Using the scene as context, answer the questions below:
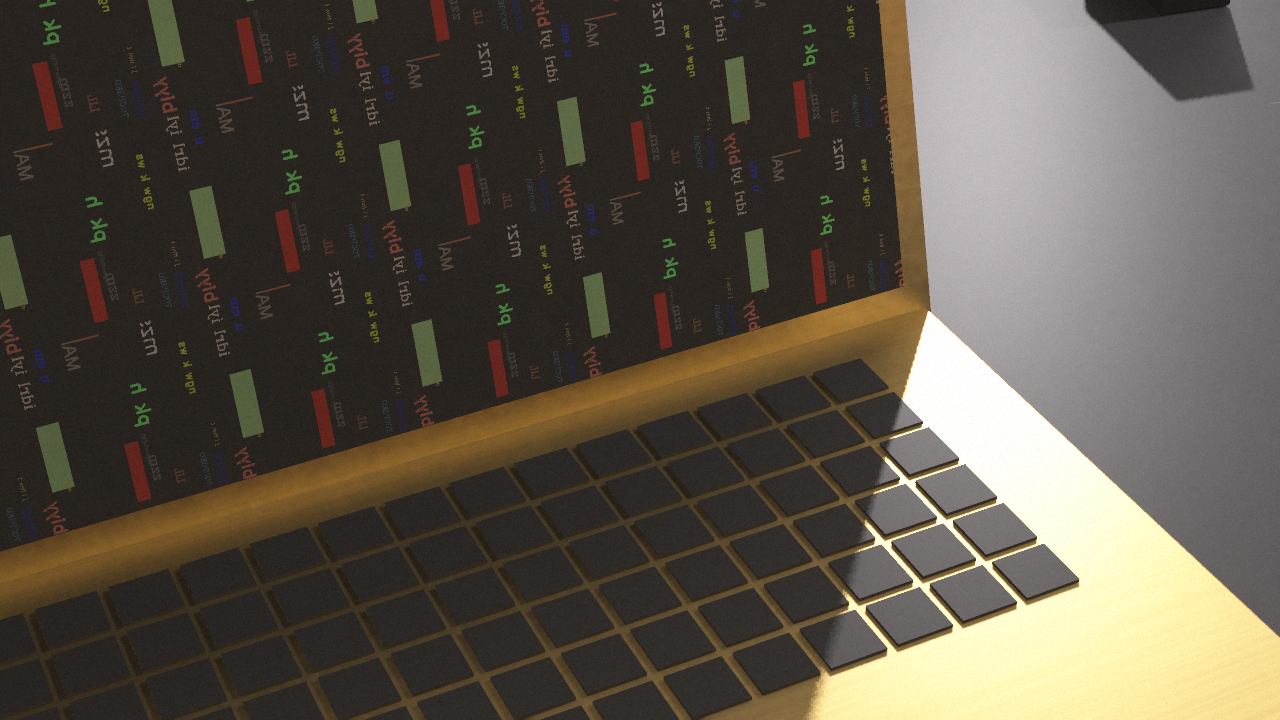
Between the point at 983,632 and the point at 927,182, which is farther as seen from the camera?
the point at 927,182

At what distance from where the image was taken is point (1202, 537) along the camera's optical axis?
22.84 inches

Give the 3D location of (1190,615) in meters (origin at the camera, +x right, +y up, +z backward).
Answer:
(0.138, -0.064, -0.537)

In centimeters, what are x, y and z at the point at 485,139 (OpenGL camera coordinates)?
(-4.2, 6.0, -57.7)

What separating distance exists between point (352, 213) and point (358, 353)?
1.54 inches

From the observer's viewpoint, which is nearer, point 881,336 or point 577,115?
point 577,115

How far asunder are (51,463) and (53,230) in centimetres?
6.2

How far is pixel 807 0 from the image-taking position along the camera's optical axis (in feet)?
1.983

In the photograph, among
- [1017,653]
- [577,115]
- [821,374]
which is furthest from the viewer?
[821,374]

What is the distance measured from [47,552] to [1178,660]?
0.291 m

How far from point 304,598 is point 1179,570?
0.226 meters

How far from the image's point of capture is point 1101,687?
0.517m

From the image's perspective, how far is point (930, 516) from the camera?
1.869 ft

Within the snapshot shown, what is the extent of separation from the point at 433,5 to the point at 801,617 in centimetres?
18.5

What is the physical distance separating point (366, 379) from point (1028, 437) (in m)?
0.185

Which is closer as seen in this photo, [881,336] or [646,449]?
[646,449]

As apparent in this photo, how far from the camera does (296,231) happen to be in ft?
1.844

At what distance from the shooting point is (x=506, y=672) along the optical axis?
0.524 metres

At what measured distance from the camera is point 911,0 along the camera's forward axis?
33.66 inches

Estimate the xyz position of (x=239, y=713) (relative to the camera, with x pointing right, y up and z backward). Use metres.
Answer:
(-0.097, -0.085, -0.516)

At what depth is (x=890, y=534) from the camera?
0.565 metres

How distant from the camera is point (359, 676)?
52.4 centimetres

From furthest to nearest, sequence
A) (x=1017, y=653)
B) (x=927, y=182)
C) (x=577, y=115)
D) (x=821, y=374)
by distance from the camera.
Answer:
(x=927, y=182), (x=821, y=374), (x=577, y=115), (x=1017, y=653)
